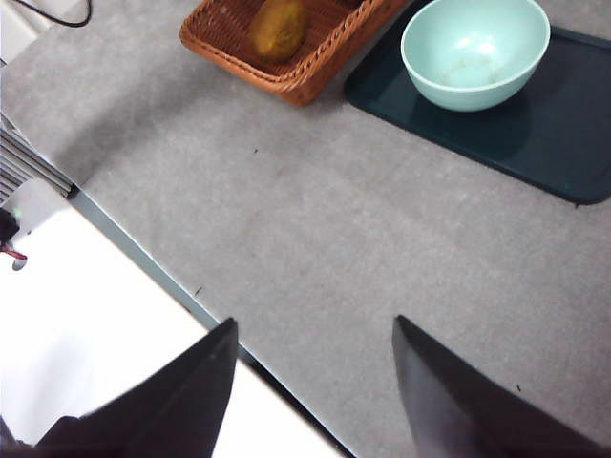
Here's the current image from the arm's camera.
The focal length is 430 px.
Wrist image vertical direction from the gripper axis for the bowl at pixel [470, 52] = up
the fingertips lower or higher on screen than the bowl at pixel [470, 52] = lower
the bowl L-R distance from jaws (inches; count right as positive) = 6
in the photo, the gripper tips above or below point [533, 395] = above
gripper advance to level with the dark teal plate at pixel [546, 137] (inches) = 11
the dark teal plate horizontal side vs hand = right
